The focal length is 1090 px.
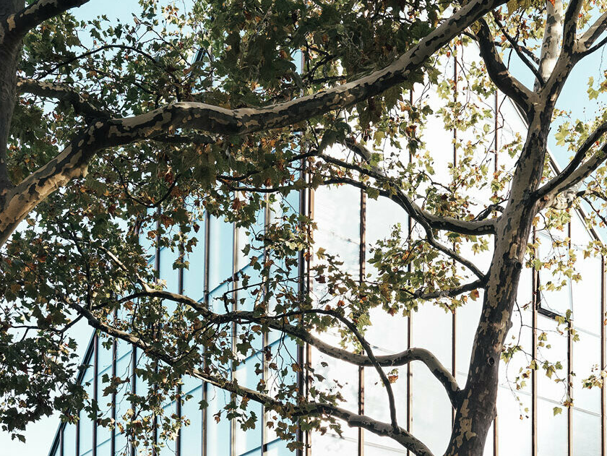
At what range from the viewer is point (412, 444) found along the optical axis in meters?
12.0

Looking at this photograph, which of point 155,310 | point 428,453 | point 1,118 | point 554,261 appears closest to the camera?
point 1,118

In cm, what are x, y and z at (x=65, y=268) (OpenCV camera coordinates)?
(-289, 50, 1333)

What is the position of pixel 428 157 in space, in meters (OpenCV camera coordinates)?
(1.63, -0.91, 14.17)

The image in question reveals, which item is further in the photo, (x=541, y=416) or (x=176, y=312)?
(x=541, y=416)

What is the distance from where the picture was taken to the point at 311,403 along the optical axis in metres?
12.6

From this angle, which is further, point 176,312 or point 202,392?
point 202,392

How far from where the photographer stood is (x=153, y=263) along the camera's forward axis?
869 inches

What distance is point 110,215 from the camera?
13502mm

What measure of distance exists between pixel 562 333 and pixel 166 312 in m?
7.10

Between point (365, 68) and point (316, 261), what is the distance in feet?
24.1

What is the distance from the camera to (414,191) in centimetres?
1523

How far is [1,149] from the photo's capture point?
7429mm

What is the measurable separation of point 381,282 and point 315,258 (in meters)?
3.49

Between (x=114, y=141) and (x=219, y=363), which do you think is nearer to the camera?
(x=114, y=141)

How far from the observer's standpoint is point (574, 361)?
69.0ft

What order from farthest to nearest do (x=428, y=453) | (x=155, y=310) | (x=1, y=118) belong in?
(x=155, y=310)
(x=428, y=453)
(x=1, y=118)

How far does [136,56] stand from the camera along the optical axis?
13.0 metres

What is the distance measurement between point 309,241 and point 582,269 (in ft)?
31.2

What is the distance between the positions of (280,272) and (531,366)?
434 centimetres

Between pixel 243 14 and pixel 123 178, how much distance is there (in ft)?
8.37

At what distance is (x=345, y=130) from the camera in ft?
35.4

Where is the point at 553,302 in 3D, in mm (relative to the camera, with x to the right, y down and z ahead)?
(4901, 1458, 21042)
